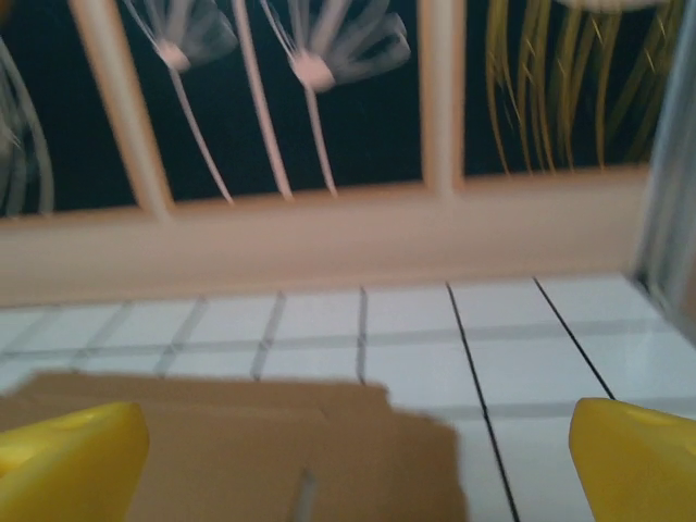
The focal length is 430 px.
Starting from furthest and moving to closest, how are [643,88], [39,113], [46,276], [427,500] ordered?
[46,276], [39,113], [643,88], [427,500]

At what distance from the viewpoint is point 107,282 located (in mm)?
579

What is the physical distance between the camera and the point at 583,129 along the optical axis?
462 mm

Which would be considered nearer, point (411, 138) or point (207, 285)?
point (411, 138)

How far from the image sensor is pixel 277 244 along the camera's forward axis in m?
0.541

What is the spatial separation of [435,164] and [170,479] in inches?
15.59

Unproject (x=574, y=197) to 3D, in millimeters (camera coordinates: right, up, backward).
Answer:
(263, 79, -495)

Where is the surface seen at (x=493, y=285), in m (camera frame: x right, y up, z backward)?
(0.169, -0.023, -0.497)

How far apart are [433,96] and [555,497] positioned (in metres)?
0.378

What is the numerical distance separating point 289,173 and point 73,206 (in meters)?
0.282

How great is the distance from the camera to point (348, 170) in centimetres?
49.7

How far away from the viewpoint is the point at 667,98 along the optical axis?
44.1 centimetres

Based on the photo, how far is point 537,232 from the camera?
0.515 meters

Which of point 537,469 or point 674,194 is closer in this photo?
point 537,469

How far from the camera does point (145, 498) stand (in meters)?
0.297

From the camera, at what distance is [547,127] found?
0.463 m

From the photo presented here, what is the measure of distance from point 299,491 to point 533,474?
15.7cm

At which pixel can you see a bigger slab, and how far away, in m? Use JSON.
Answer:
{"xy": [218, 435], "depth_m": 0.340}
